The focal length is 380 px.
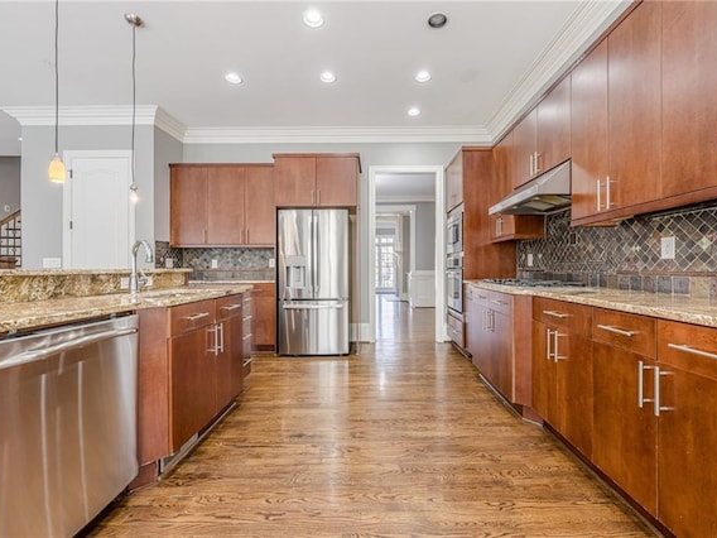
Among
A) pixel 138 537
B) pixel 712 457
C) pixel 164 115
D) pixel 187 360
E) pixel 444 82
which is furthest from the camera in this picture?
pixel 164 115

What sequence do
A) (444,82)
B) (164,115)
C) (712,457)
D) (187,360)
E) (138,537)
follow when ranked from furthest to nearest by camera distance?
(164,115) → (444,82) → (187,360) → (138,537) → (712,457)

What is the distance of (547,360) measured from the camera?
87.7 inches

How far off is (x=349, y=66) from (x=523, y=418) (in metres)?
3.22

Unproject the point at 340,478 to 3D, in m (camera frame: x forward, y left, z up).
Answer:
(1.90, 0.09, -1.05)

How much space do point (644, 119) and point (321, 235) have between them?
3.19 meters

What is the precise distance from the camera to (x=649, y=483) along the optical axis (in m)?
1.39

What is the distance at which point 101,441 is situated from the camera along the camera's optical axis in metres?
1.54

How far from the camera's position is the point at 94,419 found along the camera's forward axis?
1.50 metres

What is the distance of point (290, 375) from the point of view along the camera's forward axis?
3.68m

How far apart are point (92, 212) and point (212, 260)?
1433mm

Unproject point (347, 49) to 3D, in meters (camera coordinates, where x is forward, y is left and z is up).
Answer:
(3.17, 0.08, 1.83)

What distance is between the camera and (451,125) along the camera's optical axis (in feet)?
16.0

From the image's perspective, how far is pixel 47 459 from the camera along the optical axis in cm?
128

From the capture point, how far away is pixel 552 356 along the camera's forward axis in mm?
2165

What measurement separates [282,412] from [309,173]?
2754mm

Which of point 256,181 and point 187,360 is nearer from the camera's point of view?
point 187,360

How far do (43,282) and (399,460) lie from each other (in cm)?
205

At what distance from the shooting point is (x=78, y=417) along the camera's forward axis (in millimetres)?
1421

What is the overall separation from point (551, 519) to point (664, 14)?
224 cm

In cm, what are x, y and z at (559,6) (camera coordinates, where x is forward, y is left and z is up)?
(260, -142, 184)

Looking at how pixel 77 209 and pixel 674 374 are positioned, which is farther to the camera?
pixel 77 209
